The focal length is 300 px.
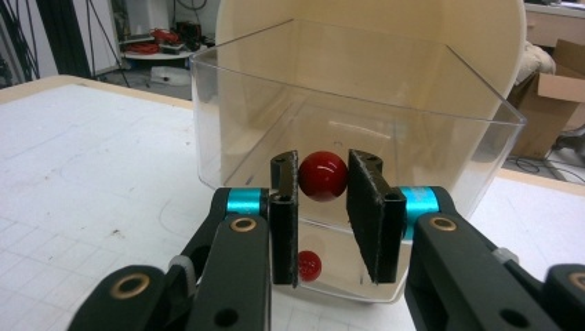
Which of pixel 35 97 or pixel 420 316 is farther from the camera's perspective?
pixel 35 97

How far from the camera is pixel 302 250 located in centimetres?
17.5

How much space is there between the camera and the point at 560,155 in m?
1.862

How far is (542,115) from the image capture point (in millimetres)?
1644

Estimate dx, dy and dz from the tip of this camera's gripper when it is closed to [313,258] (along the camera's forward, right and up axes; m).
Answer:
(0.056, 0.003, -0.046)

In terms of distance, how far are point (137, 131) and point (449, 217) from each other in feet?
1.299

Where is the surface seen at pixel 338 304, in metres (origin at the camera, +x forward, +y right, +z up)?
(0.211, 0.033, -0.098)

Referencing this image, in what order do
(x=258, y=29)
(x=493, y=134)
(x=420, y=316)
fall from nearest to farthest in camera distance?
(x=420, y=316) → (x=493, y=134) → (x=258, y=29)

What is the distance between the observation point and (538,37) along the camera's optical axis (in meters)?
1.720

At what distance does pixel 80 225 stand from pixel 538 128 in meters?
2.151

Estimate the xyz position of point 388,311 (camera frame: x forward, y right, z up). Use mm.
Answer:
(212, 68, -104)

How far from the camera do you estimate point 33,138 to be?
346 mm

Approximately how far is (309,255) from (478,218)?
0.231 metres

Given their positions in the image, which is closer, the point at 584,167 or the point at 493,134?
the point at 493,134

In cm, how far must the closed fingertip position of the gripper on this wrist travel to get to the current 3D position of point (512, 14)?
10.1

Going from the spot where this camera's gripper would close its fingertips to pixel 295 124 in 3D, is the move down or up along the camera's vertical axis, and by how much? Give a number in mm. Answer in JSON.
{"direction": "up", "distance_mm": 22}

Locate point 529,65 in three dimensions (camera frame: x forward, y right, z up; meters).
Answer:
(1.526, 1.216, 0.511)

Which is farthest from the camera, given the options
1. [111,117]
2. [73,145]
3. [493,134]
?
[111,117]

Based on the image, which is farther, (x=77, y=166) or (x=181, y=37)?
(x=181, y=37)

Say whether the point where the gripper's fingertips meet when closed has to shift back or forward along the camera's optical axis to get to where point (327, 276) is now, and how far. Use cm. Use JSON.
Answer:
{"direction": "forward", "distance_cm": 8.7}

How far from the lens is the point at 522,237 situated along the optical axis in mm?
292

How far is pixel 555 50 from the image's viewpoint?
175.4cm

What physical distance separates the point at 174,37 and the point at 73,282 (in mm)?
2753

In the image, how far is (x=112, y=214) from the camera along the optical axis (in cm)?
25.9

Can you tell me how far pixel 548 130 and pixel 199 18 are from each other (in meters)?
2.911

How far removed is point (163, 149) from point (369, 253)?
1.068 ft

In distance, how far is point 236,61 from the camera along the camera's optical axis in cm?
16.0
